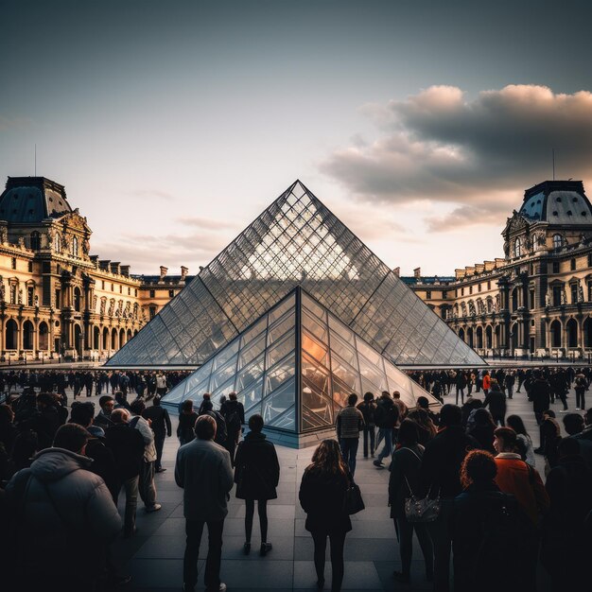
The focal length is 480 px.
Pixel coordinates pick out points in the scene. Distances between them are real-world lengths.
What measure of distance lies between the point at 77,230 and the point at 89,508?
64331 mm

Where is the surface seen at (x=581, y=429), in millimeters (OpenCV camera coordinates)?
(3072, 1442, 5160)

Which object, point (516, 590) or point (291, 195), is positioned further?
point (291, 195)

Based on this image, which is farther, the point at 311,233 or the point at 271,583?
the point at 311,233

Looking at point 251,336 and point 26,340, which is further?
point 26,340

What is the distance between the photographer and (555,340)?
181ft

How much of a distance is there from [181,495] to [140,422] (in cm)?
158

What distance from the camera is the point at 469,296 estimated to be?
76.2 meters

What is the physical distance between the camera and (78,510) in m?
2.46

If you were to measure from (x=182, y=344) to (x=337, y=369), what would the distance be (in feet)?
47.0

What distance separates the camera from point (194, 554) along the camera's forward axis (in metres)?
3.78

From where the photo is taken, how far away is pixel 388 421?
8.02 meters

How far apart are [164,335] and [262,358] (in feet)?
46.2

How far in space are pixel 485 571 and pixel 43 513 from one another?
90.5 inches

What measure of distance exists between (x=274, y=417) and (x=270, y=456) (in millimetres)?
5914

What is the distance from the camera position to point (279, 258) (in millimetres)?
25906

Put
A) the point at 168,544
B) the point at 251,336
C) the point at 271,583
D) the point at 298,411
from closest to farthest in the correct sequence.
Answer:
the point at 271,583 < the point at 168,544 < the point at 298,411 < the point at 251,336

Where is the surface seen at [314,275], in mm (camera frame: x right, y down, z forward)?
(995, -1097, 25844)

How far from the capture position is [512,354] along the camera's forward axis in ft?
193

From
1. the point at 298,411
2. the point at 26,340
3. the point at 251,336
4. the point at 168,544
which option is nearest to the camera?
the point at 168,544

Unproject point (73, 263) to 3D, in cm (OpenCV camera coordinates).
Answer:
(-2712, -397, 5831)

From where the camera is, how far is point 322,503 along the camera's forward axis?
3512 mm

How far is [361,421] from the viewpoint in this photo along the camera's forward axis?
22.9 ft
